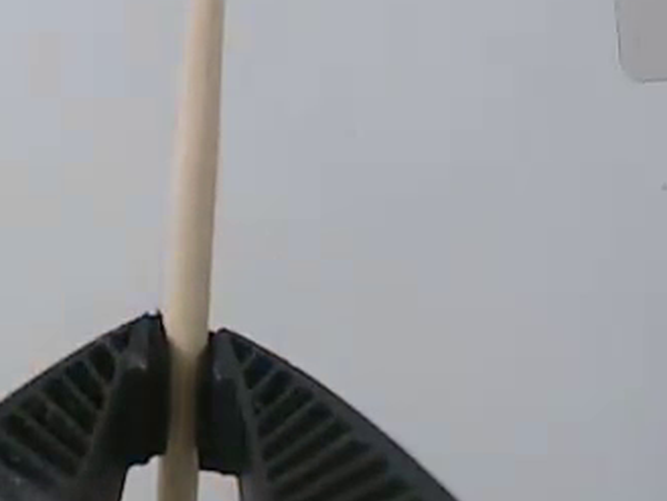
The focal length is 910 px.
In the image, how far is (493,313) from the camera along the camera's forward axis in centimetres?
37.0

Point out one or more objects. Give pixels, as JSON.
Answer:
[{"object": "chopstick", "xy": [197, 165]}]

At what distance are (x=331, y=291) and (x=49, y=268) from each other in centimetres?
13.7

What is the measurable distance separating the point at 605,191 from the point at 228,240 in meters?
0.152

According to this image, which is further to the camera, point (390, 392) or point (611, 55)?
point (390, 392)

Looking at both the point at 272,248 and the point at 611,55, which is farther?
the point at 272,248

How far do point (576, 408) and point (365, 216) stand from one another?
0.109m

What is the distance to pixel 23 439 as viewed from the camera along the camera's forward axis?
9.8 cm

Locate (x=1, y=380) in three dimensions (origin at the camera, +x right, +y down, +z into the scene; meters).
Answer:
(-0.166, 0.065, 0.451)

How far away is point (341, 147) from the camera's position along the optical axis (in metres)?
0.364

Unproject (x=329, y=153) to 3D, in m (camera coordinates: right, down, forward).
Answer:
(-0.001, -0.039, 0.367)

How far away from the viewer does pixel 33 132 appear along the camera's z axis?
400 mm

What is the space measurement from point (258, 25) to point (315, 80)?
32mm

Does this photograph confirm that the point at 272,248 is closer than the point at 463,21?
No

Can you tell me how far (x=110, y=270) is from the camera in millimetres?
414

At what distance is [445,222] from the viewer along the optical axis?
14.29 inches

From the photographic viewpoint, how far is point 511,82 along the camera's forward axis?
338 mm

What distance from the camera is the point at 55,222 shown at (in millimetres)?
412
